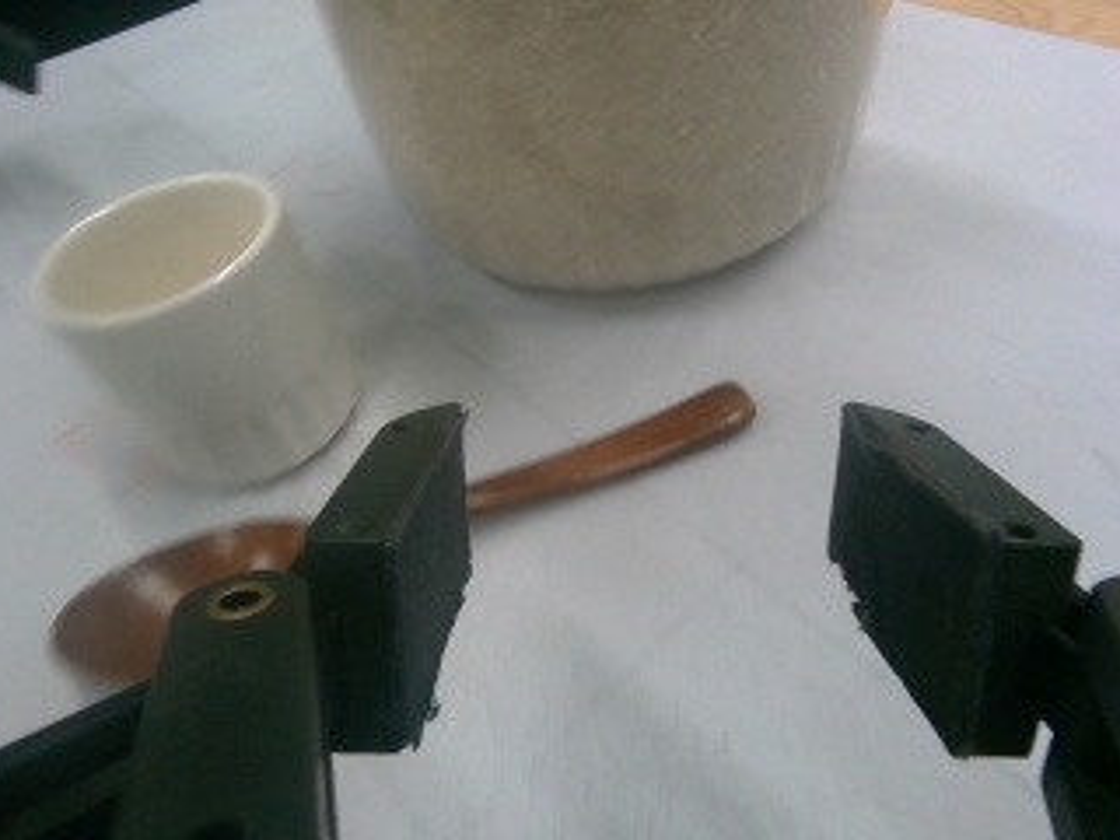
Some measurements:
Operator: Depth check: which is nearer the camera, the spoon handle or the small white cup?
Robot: The small white cup
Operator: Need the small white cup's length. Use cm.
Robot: 8.5 cm
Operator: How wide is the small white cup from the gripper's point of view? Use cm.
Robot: 5.6 cm
